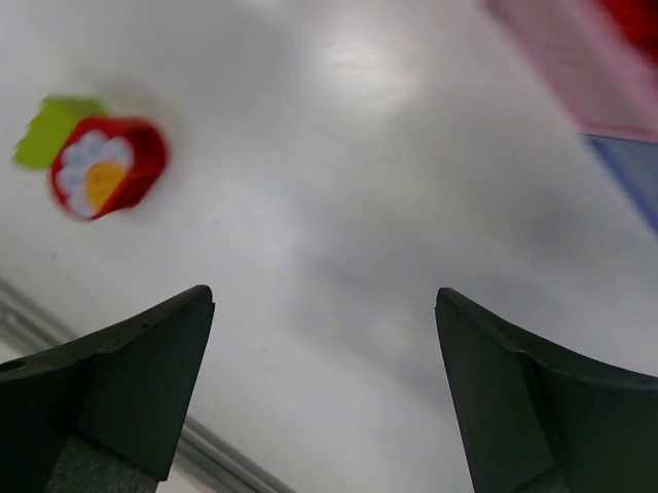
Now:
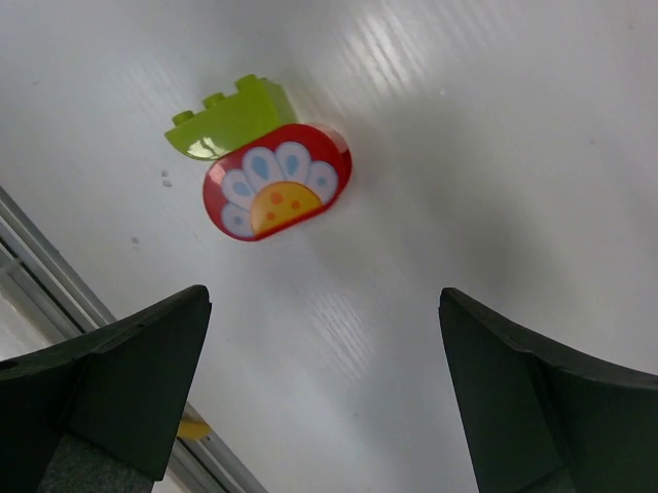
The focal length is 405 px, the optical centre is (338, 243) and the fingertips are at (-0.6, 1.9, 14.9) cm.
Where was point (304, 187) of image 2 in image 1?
[110, 164]
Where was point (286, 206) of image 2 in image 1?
[104, 184]
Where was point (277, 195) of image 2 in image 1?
[96, 176]
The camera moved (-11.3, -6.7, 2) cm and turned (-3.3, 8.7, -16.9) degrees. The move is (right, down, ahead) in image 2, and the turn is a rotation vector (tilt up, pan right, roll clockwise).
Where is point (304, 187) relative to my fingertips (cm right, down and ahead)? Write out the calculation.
Same point in image 1: (110, 164)
Lens distortion: small
Corrected for the turn = (110, 164) rotated by (3.3, -8.7, 16.9) degrees = (58, 50)
Parallax in x = 58 - 304 = -246 px
Pixels from centre = 58 - 338 = -280 px
Depth = (focal length * move right - pixels from centre * move ahead) / parallax = (405 * (-11.3) - (-280) * 2) / (-246) = (-4576.5 - (-560)) / (-246) = -4016.5 / (-246) = 16.3 cm
Right of the camera = (x - centre x) * depth / focal length = (304 - 338) * 16.3 / 405 = -1.4 cm
Down from the camera = (y - centre y) * depth / focal length = (187 - 243) * 16.3 / 405 = -2.3 cm
From the fingertips = (right, down, depth) - fingertips = (-1.4, -2.3, 16.3) - (-0.6, 1.9, 14.9) = (-0.8, -4.2, 1.4) cm
Is that point where the fingertips would close? no
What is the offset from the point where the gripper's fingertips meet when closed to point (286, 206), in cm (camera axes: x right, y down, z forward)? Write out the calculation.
Same point in image 1: (104, 184)
Lens distortion: small
Corrected for the turn = (104, 184) rotated by (3.3, -8.7, 16.9) degrees = (45, 69)
Parallax in x = 45 - 286 = -241 px
Pixels from centre = 45 - 338 = -293 px
Depth = (focal length * move right - pixels from centre * move ahead) / parallax = (405 * (-11.3) - (-293) * 2) / (-241) = (-4576.5 - (-586)) / (-241) = -3990.5 / (-241) = 16.6 cm
Right of the camera = (x - centre x) * depth / focal length = (286 - 338) * 16.6 / 405 = -2.1 cm
Down from the camera = (y - centre y) * depth / focal length = (206 - 243) * 16.6 / 405 = -1.5 cm
From the fingertips = (right, down, depth) - fingertips = (-2.1, -1.5, 16.6) - (-0.6, 1.9, 14.9) = (-1.5, -3.4, 1.7) cm
Is that point where the fingertips would close? no
